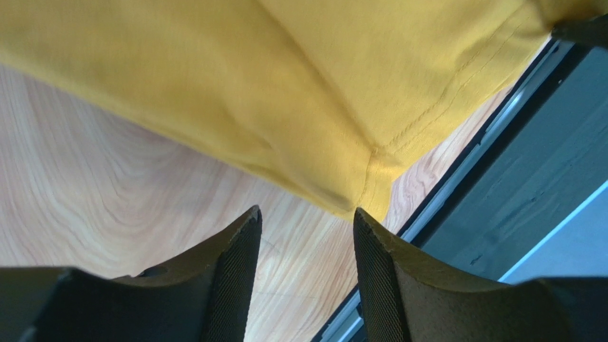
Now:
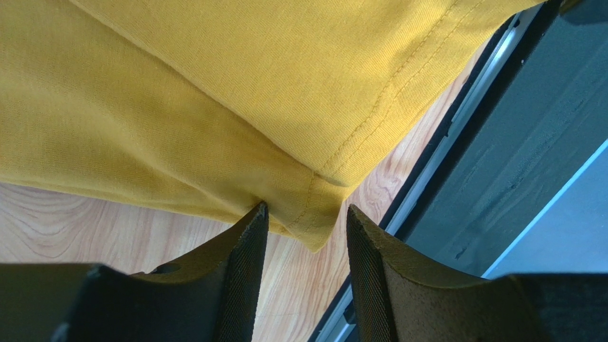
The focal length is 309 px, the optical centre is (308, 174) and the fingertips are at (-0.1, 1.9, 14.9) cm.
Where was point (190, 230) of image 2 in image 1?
[250, 193]
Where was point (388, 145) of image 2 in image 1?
[447, 132]
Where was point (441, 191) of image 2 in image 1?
[469, 194]
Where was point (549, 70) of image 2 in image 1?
[581, 93]
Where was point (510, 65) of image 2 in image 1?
[548, 85]
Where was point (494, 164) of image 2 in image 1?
[519, 176]
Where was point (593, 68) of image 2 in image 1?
out of view
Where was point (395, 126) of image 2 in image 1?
[456, 115]
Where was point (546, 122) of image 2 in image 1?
[571, 142]
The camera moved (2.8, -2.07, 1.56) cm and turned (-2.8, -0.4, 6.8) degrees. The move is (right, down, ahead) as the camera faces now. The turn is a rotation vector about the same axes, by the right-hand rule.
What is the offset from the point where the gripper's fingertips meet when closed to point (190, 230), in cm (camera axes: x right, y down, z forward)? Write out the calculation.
Same point in image 1: (250, 193)
Lens distortion: small
Without the rotation = (250, 193) rotated by (2.8, 0.4, -6.8) degrees = (254, 184)
Shift in x = 254 − 190 = 64 px
Pixels from centre = 254 − 308 = -54 px
Depth = (focal length × move right − pixels from centre × move ahead) / shift = (309 × 2.8 − (-54) × 1.56) / 64 = (865.2 − (-84.24)) / 64 = 949.44 / 64 = 14.8 cm
Right of the camera = (x − centre x) × depth / focal length = (190 − 308) × 14.8 / 309 = -5.7 cm
Down from the camera = (y − centre y) × depth / focal length = (230 − 174) × 14.8 / 309 = 2.7 cm
Offset = (right, down, depth) − fingertips = (-5.7, 2.7, 14.8) − (-0.1, 1.9, 14.9) = (-5.6, 0.8, -0.1) cm
Between the fingers? no
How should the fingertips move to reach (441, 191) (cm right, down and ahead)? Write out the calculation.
Same point in image 1: (469, 194)
Lens distortion: small
Without the rotation = (469, 194) rotated by (2.8, 0.4, -6.8) degrees = (472, 160)
Shift in x = 472 − 441 = 31 px
Pixels from centre = 472 − 308 = 164 px
Depth = (focal length × move right − pixels from centre × move ahead) / shift = (309 × 2.8 − 164 × 1.56) / 31 = (865.2 − 255.84) / 31 = 609.36 / 31 = 19.7 cm
Right of the camera = (x − centre x) × depth / focal length = (441 − 308) × 19.7 / 309 = 8.5 cm
Down from the camera = (y − centre y) × depth / focal length = (191 − 174) × 19.7 / 309 = 1.1 cm
Offset = (right, down, depth) − fingertips = (8.5, 1.1, 19.7) − (-0.1, 1.9, 14.9) = (8.6, -0.8, 4.8) cm
Between the fingers? no
